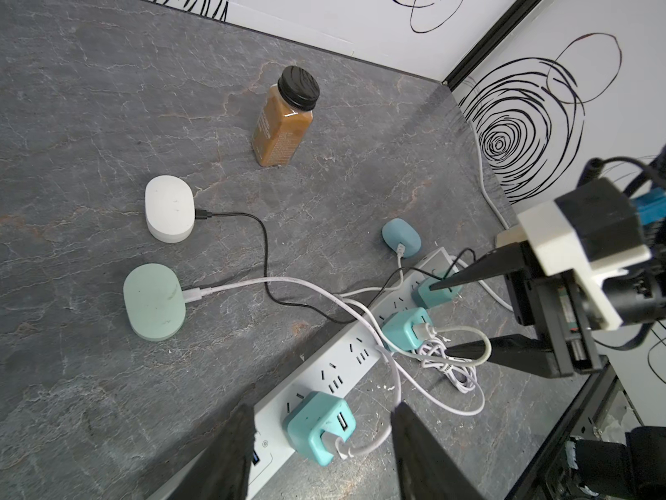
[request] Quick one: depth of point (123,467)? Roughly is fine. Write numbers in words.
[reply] eight inches
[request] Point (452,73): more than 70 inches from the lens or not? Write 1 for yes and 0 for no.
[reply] 0
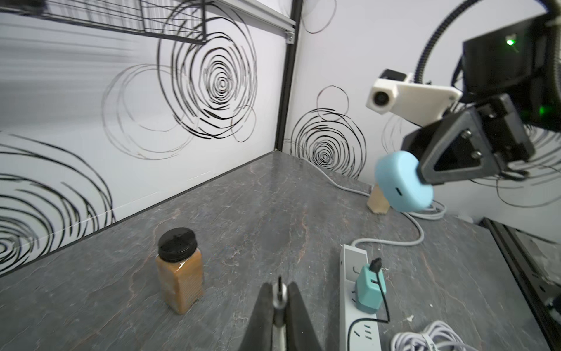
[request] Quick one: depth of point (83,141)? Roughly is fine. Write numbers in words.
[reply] fourteen inches
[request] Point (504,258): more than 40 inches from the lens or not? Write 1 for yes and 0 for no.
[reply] 0
